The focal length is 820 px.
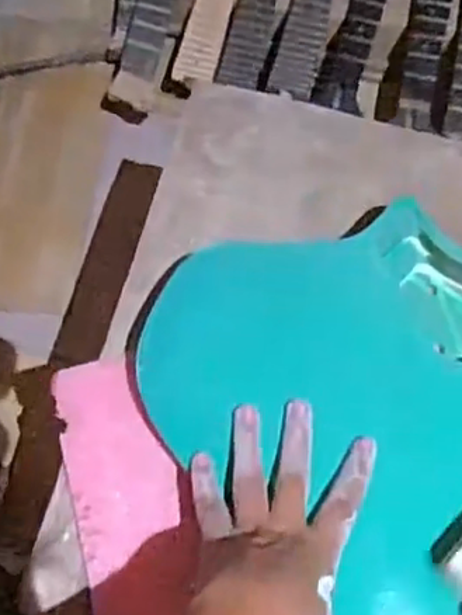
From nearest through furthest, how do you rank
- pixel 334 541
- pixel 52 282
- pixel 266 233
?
1. pixel 334 541
2. pixel 266 233
3. pixel 52 282

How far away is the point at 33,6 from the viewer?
1226 mm

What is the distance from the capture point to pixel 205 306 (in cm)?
59.8

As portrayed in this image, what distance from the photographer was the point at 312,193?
67.8 centimetres

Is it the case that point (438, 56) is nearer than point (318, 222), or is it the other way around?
point (318, 222)

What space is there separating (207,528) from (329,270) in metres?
0.21

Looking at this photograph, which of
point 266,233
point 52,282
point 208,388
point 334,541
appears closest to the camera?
point 334,541

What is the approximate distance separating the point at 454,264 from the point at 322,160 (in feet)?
0.48

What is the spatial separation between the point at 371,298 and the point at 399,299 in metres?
0.02

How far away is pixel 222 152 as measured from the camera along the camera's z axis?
68.3 cm

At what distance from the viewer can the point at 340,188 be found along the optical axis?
680mm

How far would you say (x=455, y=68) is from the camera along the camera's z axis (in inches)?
43.86

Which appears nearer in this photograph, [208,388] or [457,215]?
[208,388]

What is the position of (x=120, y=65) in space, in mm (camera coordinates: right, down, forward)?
(-156, -340, 1146)

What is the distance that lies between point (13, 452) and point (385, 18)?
2.533 ft

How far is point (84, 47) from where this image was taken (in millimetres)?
1184

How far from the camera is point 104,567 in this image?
0.57m

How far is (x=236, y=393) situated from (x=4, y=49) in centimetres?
83.4

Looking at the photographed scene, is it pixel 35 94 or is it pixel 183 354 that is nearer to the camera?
pixel 183 354

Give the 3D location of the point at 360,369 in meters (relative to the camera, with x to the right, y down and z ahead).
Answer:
(0.095, 0.046, 0.605)

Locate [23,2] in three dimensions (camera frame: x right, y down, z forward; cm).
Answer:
(-31.2, -45.9, 122.5)

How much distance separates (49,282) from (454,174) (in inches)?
23.04

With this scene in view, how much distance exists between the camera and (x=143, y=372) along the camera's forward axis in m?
0.57
